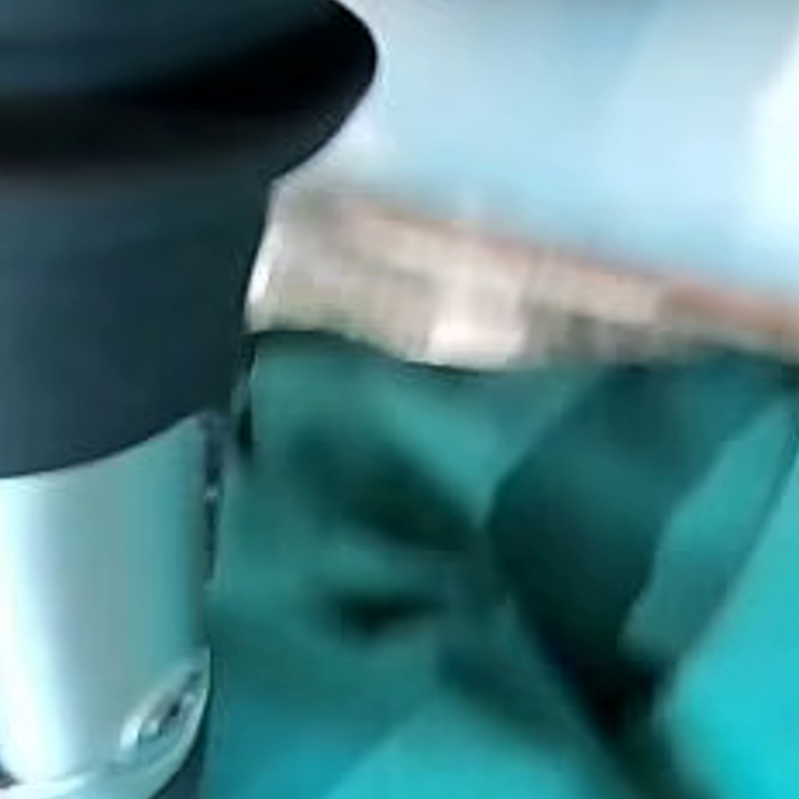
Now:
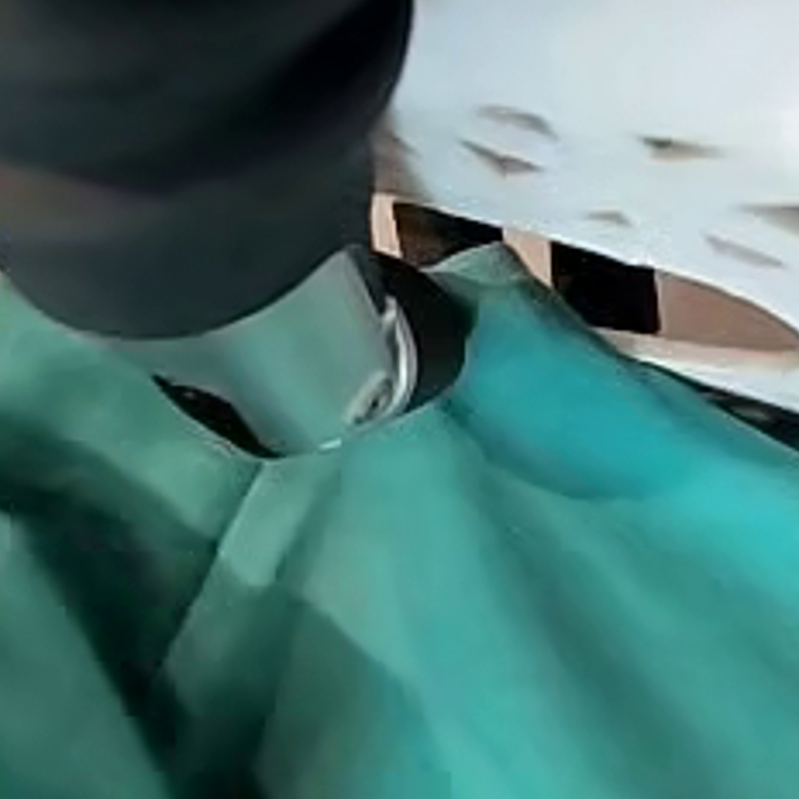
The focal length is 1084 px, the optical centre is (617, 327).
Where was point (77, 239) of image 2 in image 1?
on the gripper
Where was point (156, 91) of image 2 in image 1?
on the gripper
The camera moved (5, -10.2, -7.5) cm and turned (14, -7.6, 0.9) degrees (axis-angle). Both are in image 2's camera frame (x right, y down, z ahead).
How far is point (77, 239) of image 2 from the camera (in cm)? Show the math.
Same point in image 1: it moves with the camera, so can't triangulate
Estimated depth ≈ 6.6 cm
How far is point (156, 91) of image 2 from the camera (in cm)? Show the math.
Same point in image 1: it moves with the camera, so can't triangulate
Estimated depth ≈ 5.5 cm
